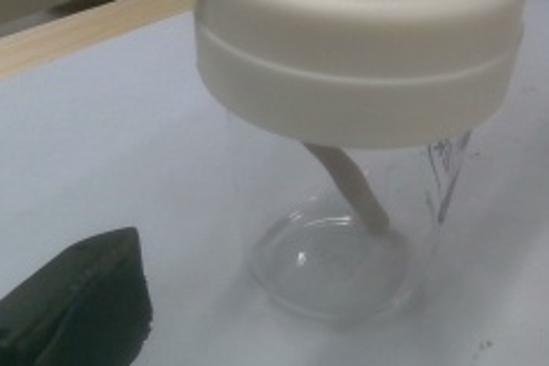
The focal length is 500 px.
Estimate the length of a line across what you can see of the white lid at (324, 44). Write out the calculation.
True span ≈ 7.3 cm
Edges: (198, 44), (517, 44)
Span in pixels = 517 - 198 = 319 px
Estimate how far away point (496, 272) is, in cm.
19.9
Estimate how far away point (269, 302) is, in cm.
18.5
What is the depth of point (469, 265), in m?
0.201
